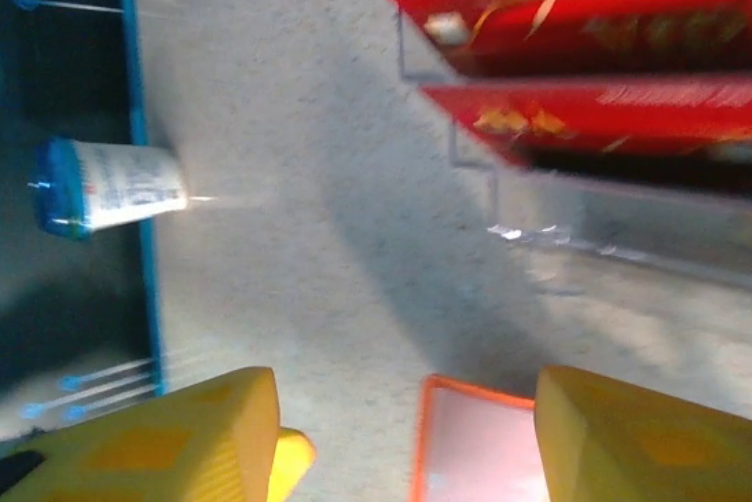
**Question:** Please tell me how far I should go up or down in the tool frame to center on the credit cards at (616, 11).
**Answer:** up by 0.058 m

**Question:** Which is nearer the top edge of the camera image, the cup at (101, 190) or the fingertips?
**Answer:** the cup at (101, 190)

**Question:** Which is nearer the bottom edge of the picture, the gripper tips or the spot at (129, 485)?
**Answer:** the spot at (129, 485)

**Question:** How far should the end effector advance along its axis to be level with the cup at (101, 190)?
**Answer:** 0.342 m

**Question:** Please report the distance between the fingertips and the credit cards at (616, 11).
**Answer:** 0.083 m

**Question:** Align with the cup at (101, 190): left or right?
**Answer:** left

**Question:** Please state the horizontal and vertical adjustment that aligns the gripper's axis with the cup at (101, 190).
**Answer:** left by 0.257 m; down by 0.127 m

